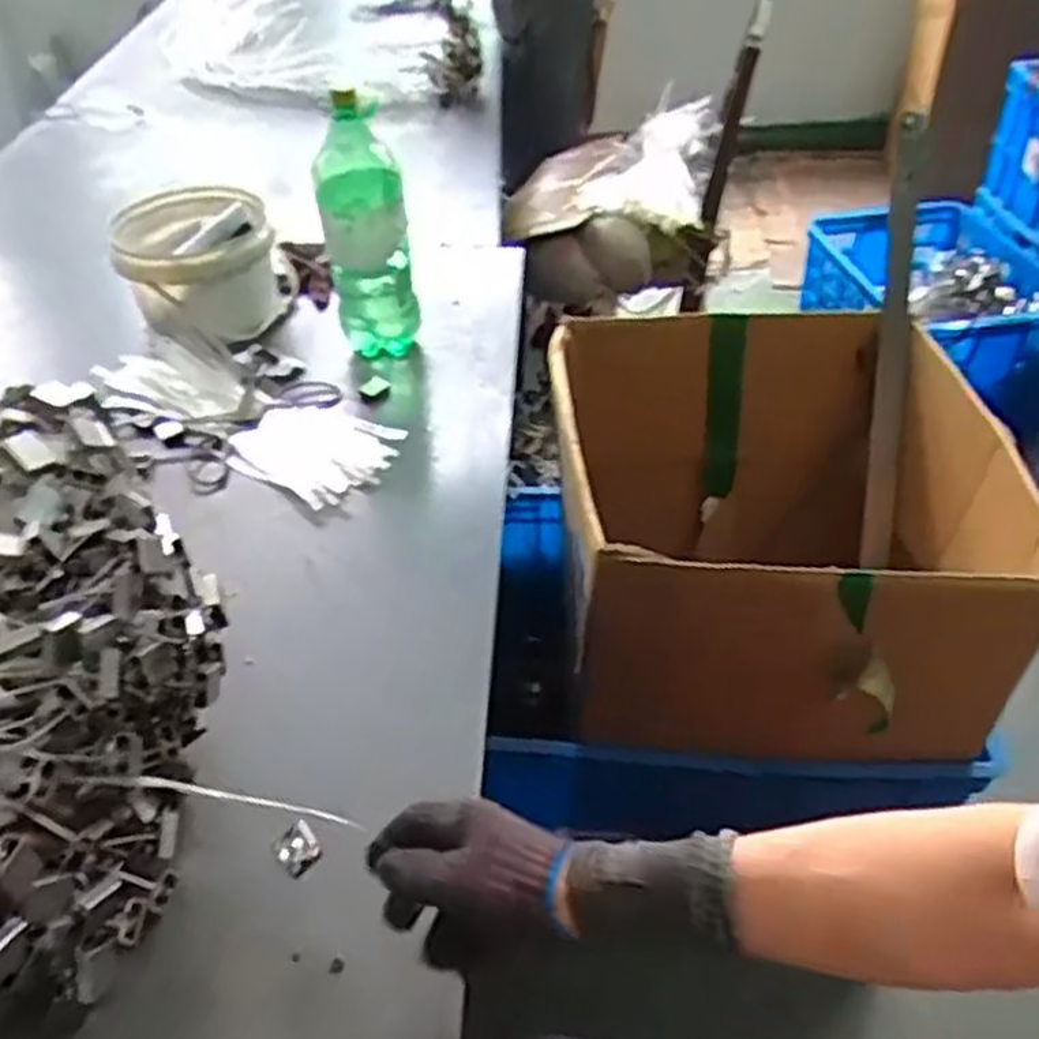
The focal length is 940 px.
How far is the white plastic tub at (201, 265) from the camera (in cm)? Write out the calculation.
Edges: (114, 267), (290, 269)
True size ≈ 23.9 cm
Size in pixels = √((290 - 114)² + (269 - 267)²) = 176 px
Distance from the camera = focal length · true size / size in pixels = 940 · 23.9 / 176 = 127.6 cm
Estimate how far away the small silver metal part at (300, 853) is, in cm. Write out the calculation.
Edges: (278, 863), (313, 832)
True size ≈ 3.2 cm
Size in pixels = √((313 - 278)² + (863 - 832)²) = 47 px
Distance from the camera = focal length · true size / size in pixels = 940 · 3.2 / 47 = 64.0 cm
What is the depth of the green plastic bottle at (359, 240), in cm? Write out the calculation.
Edges: (343, 88), (382, 357)
True size ≈ 32.6 cm
Size in pixels = √((382 - 343)² + (357 - 88)²) = 272 px
Distance from the camera = focal length · true size / size in pixels = 940 · 32.6 / 272 = 112.7 cm
